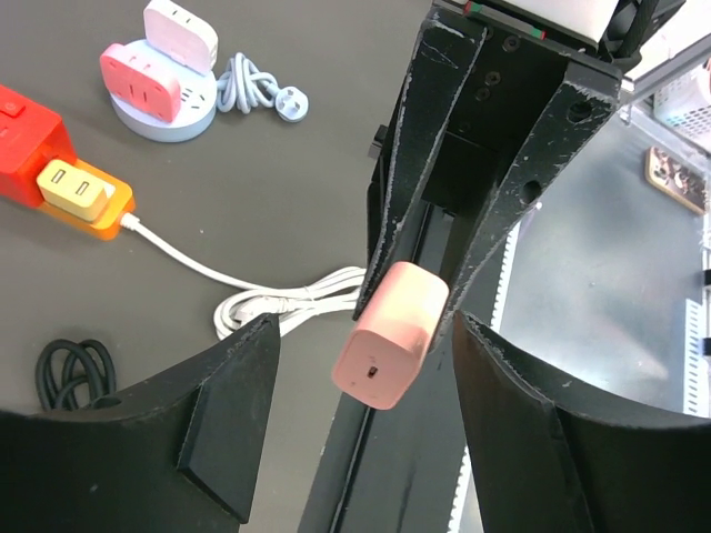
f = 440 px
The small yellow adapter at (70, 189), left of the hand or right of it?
Left
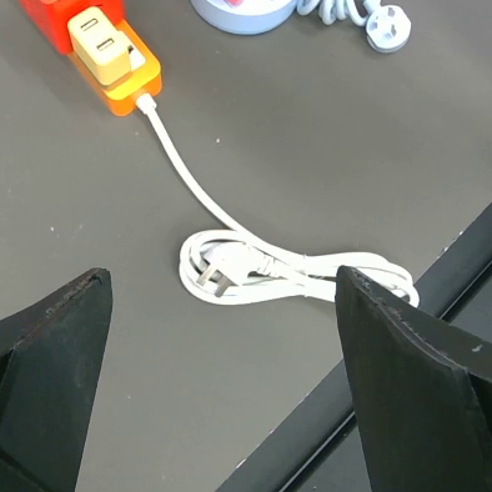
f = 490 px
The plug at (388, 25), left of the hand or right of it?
Right
